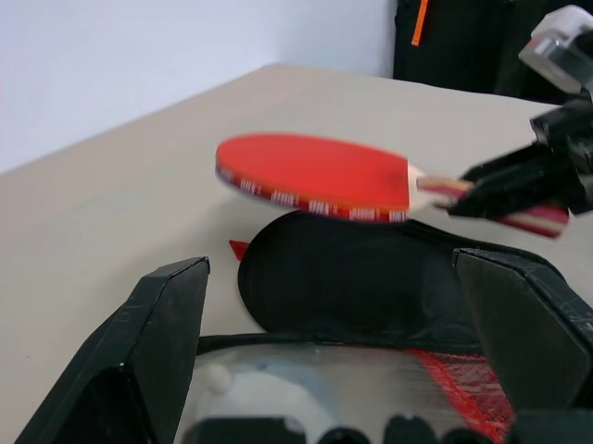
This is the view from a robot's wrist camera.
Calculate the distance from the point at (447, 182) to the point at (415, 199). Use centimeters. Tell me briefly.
The distance from the point at (447, 182) to the point at (415, 199) is 2.8 centimeters.

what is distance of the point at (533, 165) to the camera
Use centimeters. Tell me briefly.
In camera coordinates, the point at (533, 165) has a depth of 23.0 centimeters.

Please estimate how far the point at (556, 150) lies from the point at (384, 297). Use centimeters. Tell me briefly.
Measured in 3D, the distance from the point at (556, 150) to the point at (384, 297) is 14.9 centimeters.

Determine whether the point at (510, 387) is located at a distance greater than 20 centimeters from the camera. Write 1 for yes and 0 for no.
0

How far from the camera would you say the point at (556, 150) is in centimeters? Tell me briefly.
In this image, the depth of the point at (556, 150) is roughly 22.1 centimeters.

